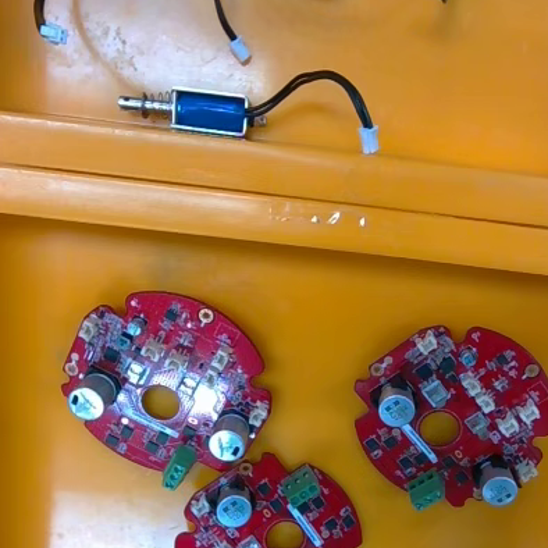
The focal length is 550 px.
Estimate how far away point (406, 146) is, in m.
0.232
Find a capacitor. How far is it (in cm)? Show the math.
Position in the image: (230, 437)
Edge pixels: (222, 461), (237, 414)
Span in the image = sqrt((237 - 222)^2 + (461 - 414)^2) = 49 px
Actual span ≈ 2.1 cm
Depth = focal length * actual span / span in the image = 550 * 2.1 / 49 = 23.6 cm
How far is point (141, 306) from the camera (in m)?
0.232
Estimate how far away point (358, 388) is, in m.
0.253
